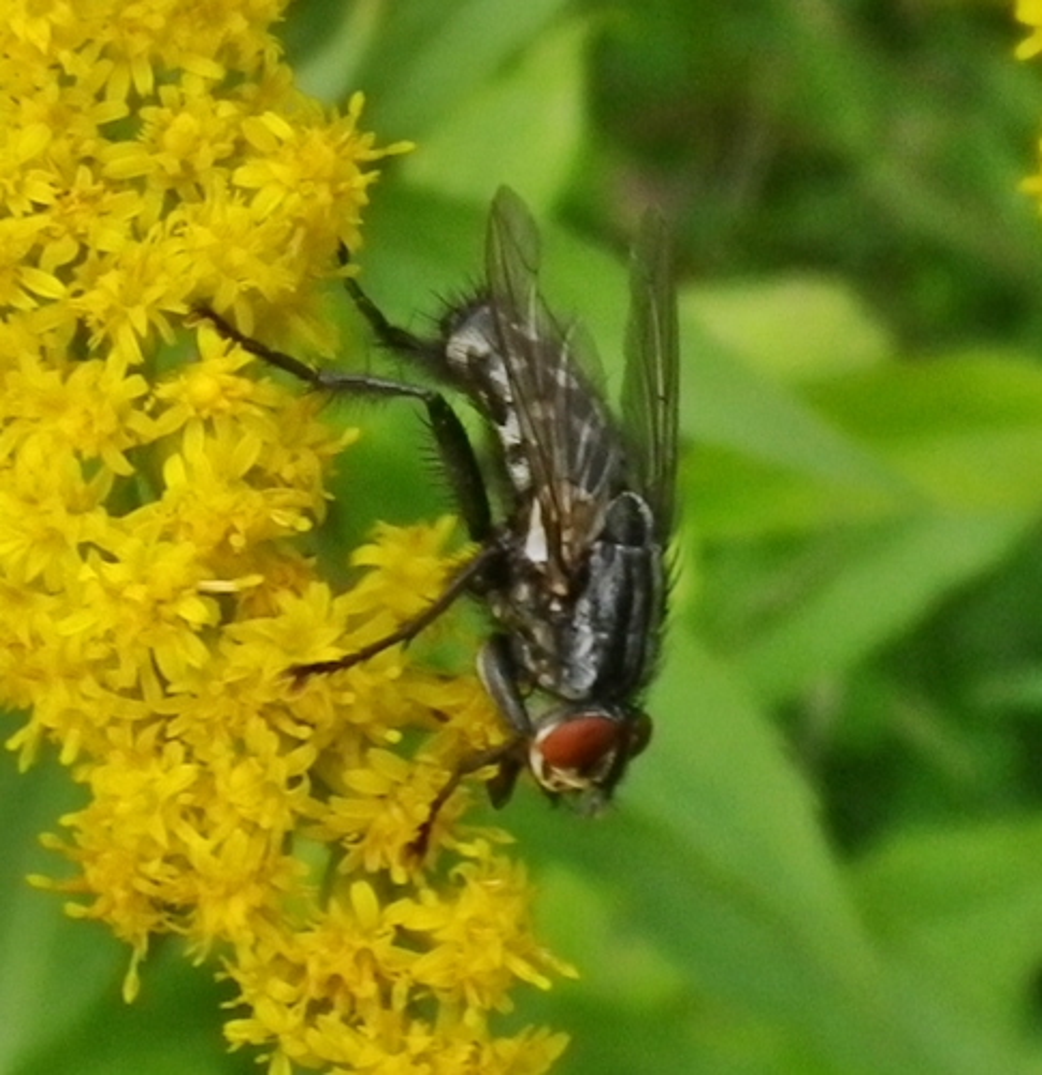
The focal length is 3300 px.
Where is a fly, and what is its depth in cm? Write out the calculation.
Pixel: (548, 504)
Opposite edges: (503, 188), (587, 807)
Apparent size = √((587 - 503)² + (807 - 188)²) = 625 px
Physical size ≈ 1.3 cm
Depth = focal length × physical size / apparent size = 3300 × 1.3 / 625 = 6.9 cm
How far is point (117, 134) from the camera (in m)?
0.07
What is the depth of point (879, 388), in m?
0.09
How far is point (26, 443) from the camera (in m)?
0.07
